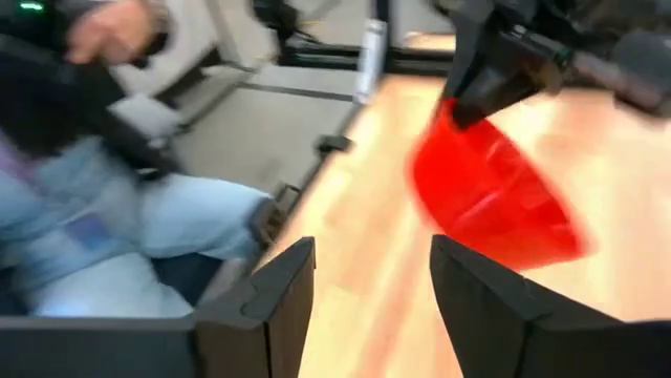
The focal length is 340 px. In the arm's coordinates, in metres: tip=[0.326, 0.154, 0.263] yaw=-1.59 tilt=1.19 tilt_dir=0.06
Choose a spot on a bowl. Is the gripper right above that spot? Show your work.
Bowl: pixel (488, 194)
Spot straight below the gripper: below the image
Error right in the image: about 0.063 m
Error up in the image: about 0.066 m
Image right, in the arm's axes = (cos(yaw), sin(yaw)) = (cos(-1.59), sin(-1.59)) = (-0.019, -1.000)
Image up, in the arm's axes = (-sin(yaw), cos(yaw)) = (1.000, -0.019)
Move = error right * image right + error up * image up = 0.063 * (-0.019, -1.000) + 0.066 * (1.000, -0.019) = (0.065, -0.064) m
Goal = tip + move = (0.326, 0.154) + (0.065, -0.064) = (0.391, 0.090) m
Distance to move = sqrt(0.065^2 + (-0.064)^2) = 0.091 m
Lined up (within 0.02 m)? 0.091 >= 0.02, so no
